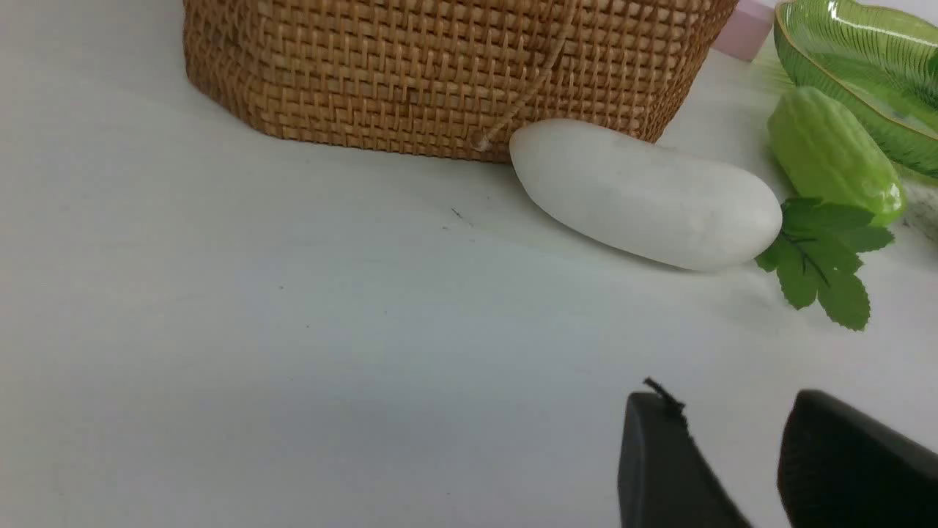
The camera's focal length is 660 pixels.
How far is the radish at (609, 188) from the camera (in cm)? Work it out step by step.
Actual span ≈ 12.6 cm
Opposite edges: (511, 159), (775, 237)
Span in pixels = sqrt((775 - 511)^2 + (237 - 159)^2) = 275 px
Distance from the camera = focal length * actual span / span in pixels = 660 * 12.6 / 275 = 30.2 cm
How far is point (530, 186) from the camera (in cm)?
30.5
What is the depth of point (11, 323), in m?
0.20
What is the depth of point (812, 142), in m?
0.38
